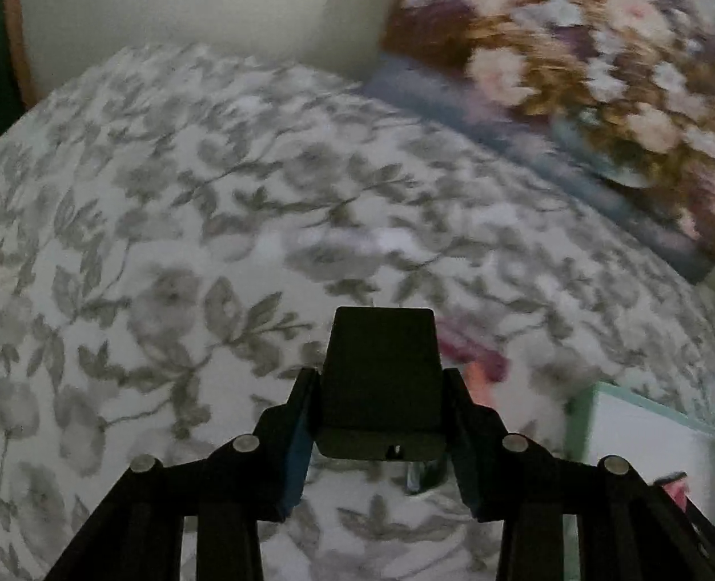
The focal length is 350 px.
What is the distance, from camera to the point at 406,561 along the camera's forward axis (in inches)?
6.77

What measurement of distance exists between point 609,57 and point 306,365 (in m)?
0.442

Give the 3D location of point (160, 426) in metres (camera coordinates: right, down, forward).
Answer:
(-0.127, 0.087, 0.189)

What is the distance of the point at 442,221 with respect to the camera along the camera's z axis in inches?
12.36

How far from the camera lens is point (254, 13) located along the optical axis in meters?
0.410

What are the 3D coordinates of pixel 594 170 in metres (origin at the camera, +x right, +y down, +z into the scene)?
(0.299, -0.153, 0.354)

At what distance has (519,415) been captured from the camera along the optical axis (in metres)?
0.233

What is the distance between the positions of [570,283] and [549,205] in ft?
0.359

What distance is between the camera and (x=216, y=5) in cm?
40.5

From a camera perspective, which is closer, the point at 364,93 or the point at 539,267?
the point at 539,267

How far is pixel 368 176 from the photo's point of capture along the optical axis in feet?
1.075

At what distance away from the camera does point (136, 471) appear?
64 millimetres

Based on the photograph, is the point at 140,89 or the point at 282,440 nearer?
the point at 282,440

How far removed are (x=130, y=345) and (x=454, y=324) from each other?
0.242 m

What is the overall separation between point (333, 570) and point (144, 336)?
19.9 cm

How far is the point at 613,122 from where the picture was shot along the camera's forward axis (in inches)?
11.87

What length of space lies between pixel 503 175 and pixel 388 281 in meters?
0.219

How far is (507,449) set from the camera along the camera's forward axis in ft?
0.233

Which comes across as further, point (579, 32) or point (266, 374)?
point (579, 32)

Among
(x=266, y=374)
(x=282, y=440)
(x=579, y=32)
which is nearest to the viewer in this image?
(x=282, y=440)

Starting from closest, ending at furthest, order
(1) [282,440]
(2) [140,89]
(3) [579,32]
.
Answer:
1. (1) [282,440]
2. (3) [579,32]
3. (2) [140,89]

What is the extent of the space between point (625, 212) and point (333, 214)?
0.390 m

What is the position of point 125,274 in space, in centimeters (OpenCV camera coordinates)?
(-18.3, -1.2, 23.3)
